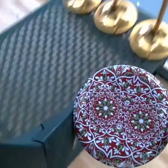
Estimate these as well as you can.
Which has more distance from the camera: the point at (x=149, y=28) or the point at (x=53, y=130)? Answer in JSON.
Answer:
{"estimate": "point at (x=149, y=28)"}
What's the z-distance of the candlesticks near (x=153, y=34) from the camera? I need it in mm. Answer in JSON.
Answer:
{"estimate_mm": 192}
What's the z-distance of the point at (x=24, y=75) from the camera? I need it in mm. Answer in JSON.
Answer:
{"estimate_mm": 218}
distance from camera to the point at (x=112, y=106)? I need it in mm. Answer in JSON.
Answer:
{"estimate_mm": 84}
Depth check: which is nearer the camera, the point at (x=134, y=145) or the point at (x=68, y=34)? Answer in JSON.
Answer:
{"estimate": "point at (x=134, y=145)"}
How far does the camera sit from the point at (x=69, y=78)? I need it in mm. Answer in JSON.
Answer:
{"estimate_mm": 206}
